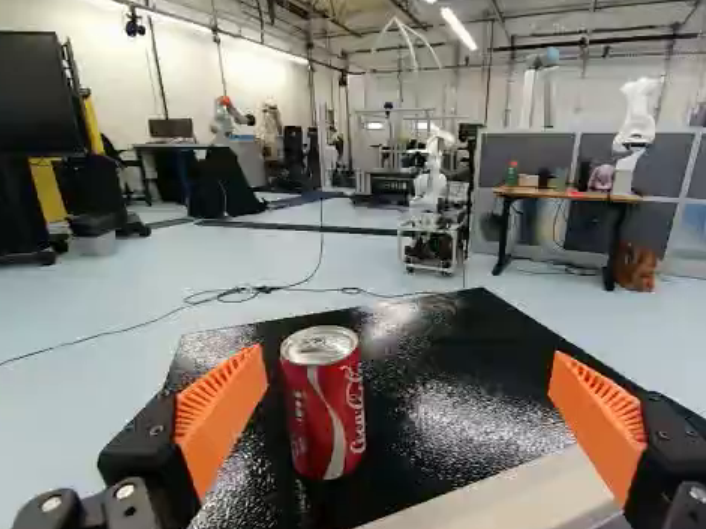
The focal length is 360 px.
When you look at this picture and think about how far things are from the camera, which would you say is nearer, point x=364, y=276 or the red can at x=326, y=408? Answer: the red can at x=326, y=408
What is the distance between point x=364, y=276 and the red can at x=326, y=408, measured point to point? Answer: 2.72m
Which of point x=448, y=507 and point x=321, y=279 is at the greater distance from the camera? Answer: point x=321, y=279
Is point x=643, y=183 at less than 4m from the camera? (yes/no) Answer: yes
Which lies at a shorter distance from the camera: point x=493, y=23 or point x=408, y=274? Answer: point x=408, y=274
Along the viewing direction, how far away is point x=697, y=504? Answer: 0.08m
Could you tell me how far apart point x=321, y=279 and point x=448, y=507 really are? Answer: 2.76m
